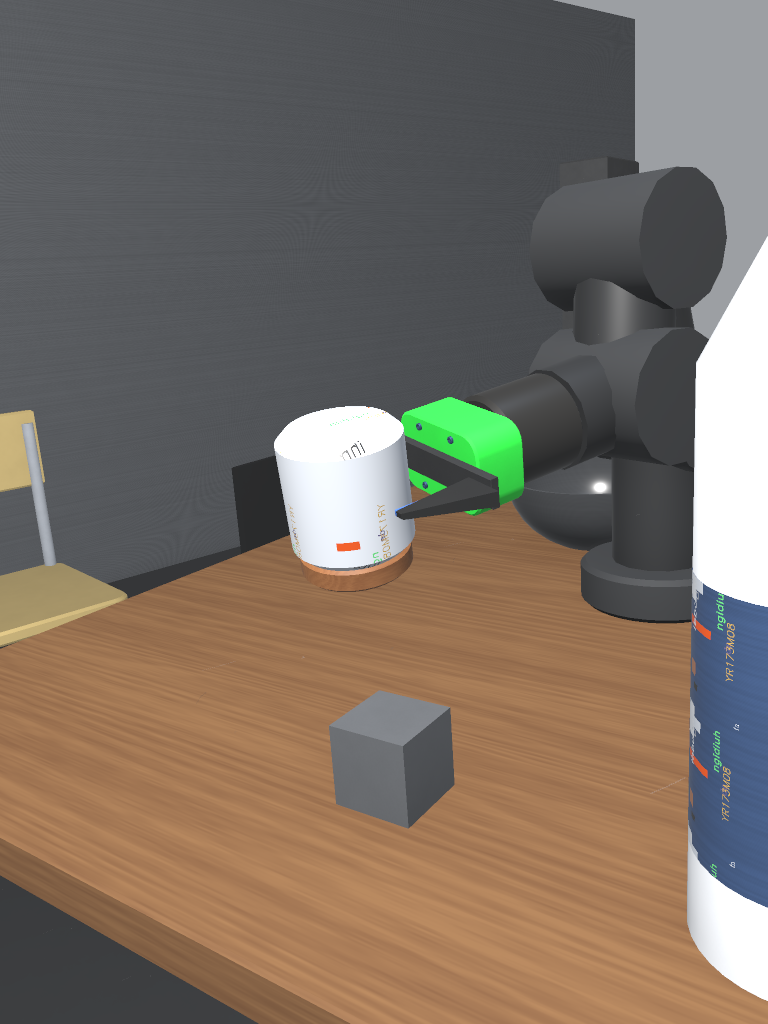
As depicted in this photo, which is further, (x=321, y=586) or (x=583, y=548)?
(x=583, y=548)

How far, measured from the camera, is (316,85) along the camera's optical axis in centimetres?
391.3

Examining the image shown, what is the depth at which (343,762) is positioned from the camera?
46.9cm

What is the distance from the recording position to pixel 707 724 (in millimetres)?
333

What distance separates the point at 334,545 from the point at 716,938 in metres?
0.277

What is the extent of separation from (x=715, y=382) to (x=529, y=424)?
0.274 m

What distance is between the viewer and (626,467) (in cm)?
69.8

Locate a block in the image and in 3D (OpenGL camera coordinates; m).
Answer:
(392,757), at (0.004, -0.123, -0.448)

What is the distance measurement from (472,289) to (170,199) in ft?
5.805

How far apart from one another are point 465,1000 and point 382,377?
163.20 inches

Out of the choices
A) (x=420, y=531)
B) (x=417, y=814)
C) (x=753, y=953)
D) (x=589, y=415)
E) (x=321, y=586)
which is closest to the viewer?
(x=753, y=953)

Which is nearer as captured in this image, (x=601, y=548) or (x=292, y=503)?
(x=292, y=503)

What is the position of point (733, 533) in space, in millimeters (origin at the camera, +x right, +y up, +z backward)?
(119, -7, -304)

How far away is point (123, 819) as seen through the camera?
480mm

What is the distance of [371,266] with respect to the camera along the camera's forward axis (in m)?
4.257

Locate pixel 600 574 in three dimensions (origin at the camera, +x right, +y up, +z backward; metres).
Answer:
(0.172, -0.050, -0.711)

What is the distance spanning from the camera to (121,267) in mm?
3449

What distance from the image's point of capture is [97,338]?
11.241ft
